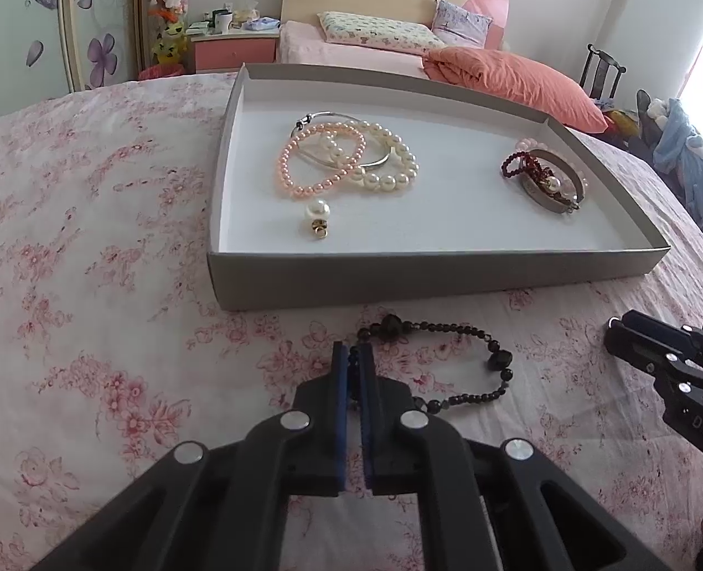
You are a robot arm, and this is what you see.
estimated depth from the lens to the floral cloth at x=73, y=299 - 12 cm
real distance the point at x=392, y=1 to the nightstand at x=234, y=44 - 99 cm
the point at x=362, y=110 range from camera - 26 cm
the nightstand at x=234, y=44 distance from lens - 136 cm
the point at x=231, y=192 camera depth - 17 cm
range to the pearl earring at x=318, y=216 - 17 cm
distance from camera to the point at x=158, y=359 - 11 cm
